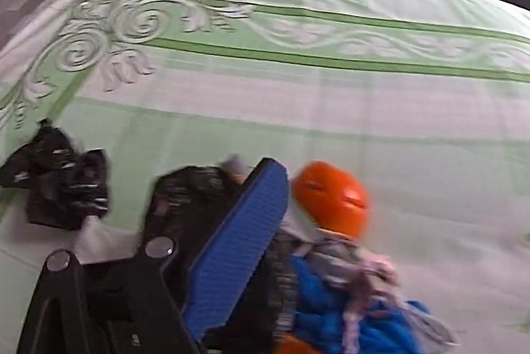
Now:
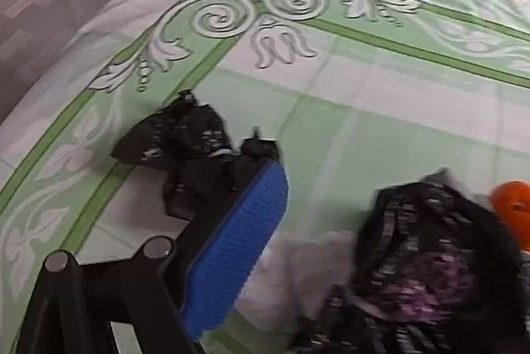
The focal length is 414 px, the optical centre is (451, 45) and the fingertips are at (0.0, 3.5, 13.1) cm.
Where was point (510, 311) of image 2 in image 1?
[261, 285]
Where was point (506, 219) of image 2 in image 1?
[302, 198]
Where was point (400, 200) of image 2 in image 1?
[172, 185]
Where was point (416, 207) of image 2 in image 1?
[188, 190]
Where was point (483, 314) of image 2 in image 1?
[250, 289]
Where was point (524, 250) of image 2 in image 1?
[320, 227]
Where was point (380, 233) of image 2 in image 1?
[153, 215]
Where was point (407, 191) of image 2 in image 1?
[179, 176]
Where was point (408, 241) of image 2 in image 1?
[176, 221]
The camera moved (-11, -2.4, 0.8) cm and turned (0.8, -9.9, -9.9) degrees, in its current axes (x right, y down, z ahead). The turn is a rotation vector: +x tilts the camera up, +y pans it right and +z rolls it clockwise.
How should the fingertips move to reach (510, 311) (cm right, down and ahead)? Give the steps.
In image 1: (261, 285)
Lens distortion: too large to triangulate
Estimated depth ≈ 16.5 cm
Right of the camera ≈ 2.8 cm
Down from the camera ≈ 12.6 cm
Offset = (right, down, depth) − fingertips = (2.8, 12.6, 16.5) − (0.0, 3.5, 13.1) = (2.8, 9.1, 3.4) cm
If I closed now, would that point be between the fingertips? no
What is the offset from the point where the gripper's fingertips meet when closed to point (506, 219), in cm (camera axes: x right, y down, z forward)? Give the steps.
In image 1: (302, 198)
Lens distortion: too large to triangulate
Estimated depth ≈ 26.2 cm
Right of the camera ≈ 3.7 cm
Down from the camera ≈ 11.8 cm
Offset = (right, down, depth) − fingertips = (3.7, 11.8, 26.2) − (0.0, 3.5, 13.1) = (3.7, 8.3, 13.1) cm
If I closed now, would that point be between the fingertips? no
